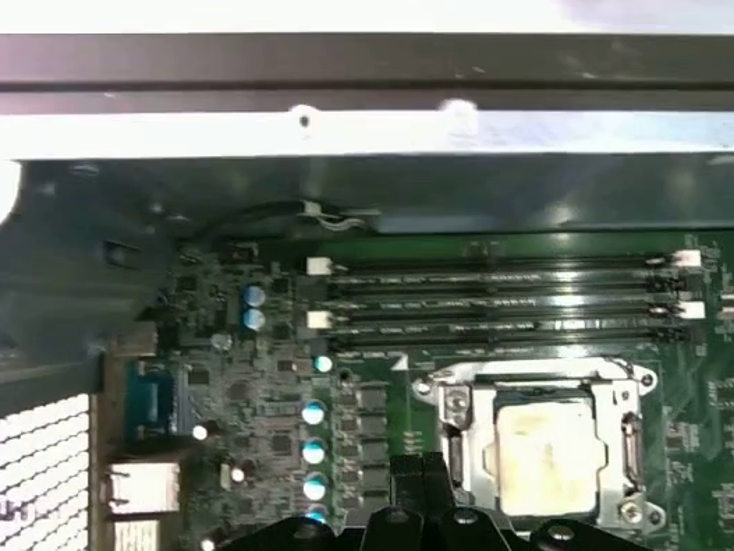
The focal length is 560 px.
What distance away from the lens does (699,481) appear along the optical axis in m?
0.226

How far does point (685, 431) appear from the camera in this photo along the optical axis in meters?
0.227

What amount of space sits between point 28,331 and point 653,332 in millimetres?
220

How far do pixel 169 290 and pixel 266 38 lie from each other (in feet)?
0.541

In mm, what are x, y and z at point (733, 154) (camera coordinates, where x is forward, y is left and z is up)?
(84, -58, 19)

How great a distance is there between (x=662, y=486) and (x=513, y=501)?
0.066 meters

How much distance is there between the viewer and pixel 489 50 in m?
0.081

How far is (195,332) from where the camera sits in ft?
0.742

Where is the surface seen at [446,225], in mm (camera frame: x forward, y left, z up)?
(223, -32, 20)

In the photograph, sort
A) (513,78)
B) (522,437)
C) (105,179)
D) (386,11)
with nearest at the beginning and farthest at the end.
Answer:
(513,78), (105,179), (522,437), (386,11)

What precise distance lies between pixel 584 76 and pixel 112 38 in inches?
2.77

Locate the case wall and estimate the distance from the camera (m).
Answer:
(389, 131), 0.082 m

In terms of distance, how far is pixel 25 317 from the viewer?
11.5cm

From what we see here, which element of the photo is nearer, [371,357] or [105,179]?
[105,179]

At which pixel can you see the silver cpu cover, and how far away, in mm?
[451, 403], 221 mm

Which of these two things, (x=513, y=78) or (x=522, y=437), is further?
(x=522, y=437)

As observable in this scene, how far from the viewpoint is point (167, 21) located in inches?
9.91

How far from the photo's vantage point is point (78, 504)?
0.590 ft

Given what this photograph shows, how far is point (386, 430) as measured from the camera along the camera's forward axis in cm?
22.4
